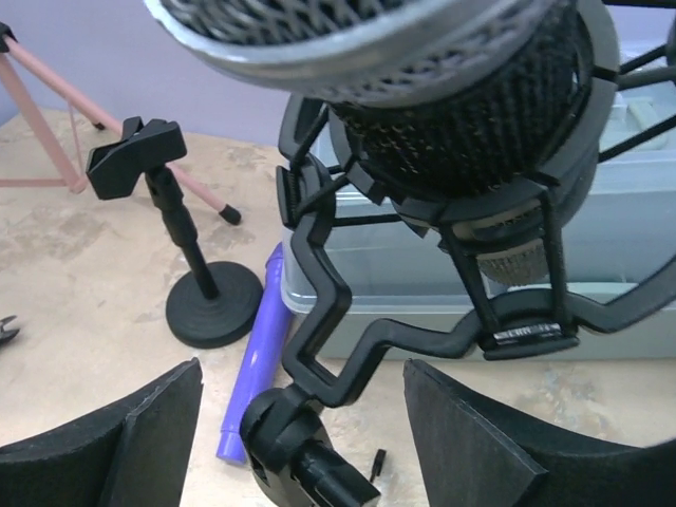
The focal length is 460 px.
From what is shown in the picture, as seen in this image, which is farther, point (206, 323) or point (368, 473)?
point (206, 323)

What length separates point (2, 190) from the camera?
0.672 m

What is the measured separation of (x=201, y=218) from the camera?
1.972ft

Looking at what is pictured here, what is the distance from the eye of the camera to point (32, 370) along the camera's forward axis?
0.461 meters

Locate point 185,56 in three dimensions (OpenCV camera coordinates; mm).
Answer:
(-220, -283, 646)

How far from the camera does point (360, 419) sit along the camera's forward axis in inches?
16.18

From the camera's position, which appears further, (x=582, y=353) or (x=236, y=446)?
(x=582, y=353)

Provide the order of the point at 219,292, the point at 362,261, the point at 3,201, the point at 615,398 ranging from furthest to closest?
the point at 3,201
the point at 219,292
the point at 615,398
the point at 362,261

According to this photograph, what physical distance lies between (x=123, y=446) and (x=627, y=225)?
0.323m

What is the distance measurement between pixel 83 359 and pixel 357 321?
12.07 inches

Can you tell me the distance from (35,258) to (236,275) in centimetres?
28.8

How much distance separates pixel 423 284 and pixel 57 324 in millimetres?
416

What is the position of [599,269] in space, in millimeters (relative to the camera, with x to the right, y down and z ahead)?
(181, 11, 329)

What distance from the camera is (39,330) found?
495mm

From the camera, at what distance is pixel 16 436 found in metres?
0.414

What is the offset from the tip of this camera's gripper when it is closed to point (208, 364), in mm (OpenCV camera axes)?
(-120, 75, 310)

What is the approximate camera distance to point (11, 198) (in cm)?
66.0

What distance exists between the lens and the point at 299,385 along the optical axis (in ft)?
0.333

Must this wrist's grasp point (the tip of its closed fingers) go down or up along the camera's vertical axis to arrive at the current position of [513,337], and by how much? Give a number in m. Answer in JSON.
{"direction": "up", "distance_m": 0.022}

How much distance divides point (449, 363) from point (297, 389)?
0.366 m

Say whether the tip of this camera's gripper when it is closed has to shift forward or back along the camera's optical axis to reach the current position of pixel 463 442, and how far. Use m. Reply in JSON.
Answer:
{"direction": "back", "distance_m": 0.057}

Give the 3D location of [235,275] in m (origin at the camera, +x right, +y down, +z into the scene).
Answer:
(-0.117, 0.024, 0.510)

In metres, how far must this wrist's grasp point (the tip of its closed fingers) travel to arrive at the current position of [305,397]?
0.046

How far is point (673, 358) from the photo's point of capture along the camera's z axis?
0.432 metres

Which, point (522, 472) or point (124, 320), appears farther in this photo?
point (124, 320)

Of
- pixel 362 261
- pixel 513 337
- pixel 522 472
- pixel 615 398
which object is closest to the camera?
pixel 522 472

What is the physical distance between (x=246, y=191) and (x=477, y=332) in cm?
57.0
